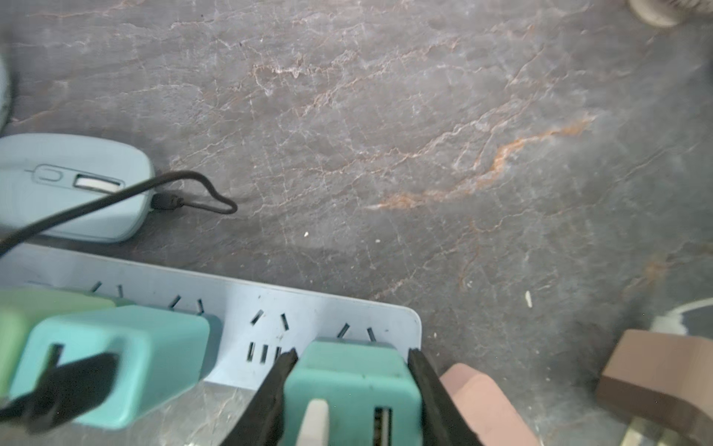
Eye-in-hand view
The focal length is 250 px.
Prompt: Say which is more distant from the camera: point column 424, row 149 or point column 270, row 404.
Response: point column 424, row 149

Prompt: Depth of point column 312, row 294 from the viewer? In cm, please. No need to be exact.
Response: 12 cm

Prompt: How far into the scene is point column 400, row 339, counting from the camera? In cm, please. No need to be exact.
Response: 12 cm

